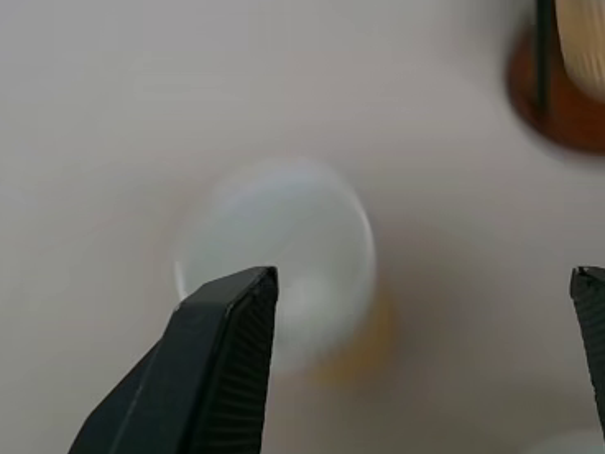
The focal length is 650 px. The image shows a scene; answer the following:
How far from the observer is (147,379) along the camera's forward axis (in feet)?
0.225

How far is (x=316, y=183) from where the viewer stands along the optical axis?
223mm

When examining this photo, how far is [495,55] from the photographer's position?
0.333 m

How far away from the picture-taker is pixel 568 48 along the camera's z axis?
0.940 feet

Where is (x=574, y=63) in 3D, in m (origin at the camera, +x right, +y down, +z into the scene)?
(0.125, -0.076, 0.290)

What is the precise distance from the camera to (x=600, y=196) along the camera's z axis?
291 millimetres

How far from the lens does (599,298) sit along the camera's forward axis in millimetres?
90

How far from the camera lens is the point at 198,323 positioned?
0.075 metres

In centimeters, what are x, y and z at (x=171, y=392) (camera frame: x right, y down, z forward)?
(-1.3, 1.7, 6.6)

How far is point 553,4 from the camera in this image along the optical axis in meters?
0.279

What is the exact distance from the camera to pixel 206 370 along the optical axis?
68 mm

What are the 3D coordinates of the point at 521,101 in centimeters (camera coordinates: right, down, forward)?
(10.7, -6.2, 31.1)
